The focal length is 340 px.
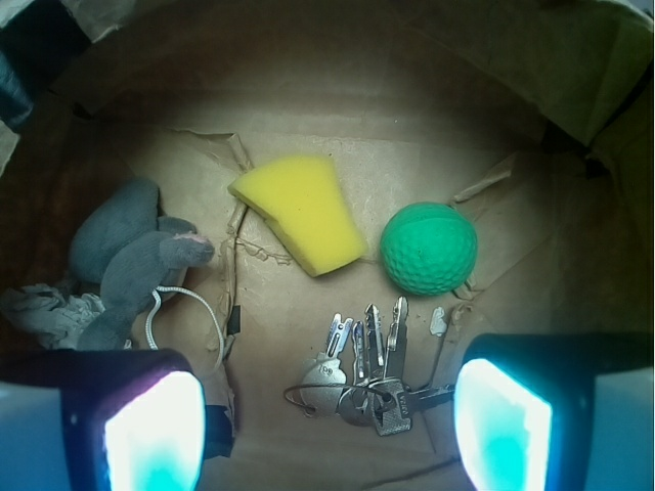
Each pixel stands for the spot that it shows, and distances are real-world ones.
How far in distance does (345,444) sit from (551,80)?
0.569 feet

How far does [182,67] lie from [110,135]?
57mm

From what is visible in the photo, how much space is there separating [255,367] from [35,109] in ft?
0.445

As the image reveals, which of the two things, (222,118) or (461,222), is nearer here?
(461,222)

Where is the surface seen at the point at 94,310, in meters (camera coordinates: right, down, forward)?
(-0.095, 0.026, 0.144)

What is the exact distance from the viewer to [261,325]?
16.8cm

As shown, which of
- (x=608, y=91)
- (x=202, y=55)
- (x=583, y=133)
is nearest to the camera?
(x=608, y=91)

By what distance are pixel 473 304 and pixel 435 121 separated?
0.309 ft

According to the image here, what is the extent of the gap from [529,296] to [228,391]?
0.156 metres

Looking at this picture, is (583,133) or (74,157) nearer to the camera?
(583,133)

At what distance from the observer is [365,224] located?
17.0 cm

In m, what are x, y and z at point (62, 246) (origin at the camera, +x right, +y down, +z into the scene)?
(-0.131, -0.002, 0.171)

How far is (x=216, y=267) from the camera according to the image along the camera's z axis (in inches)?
6.65

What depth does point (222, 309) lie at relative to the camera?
168 mm

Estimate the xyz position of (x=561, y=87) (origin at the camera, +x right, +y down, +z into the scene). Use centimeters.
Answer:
(8.2, -5.3, 10.3)

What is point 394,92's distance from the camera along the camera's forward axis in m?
0.167

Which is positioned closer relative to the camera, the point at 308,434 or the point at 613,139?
the point at 613,139

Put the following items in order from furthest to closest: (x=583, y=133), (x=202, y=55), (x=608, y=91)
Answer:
1. (x=202, y=55)
2. (x=583, y=133)
3. (x=608, y=91)

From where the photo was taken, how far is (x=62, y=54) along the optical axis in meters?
0.093

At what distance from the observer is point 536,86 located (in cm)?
11.1

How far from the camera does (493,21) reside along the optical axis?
0.334 feet

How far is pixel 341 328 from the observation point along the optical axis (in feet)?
0.547

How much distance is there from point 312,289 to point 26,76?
0.135m
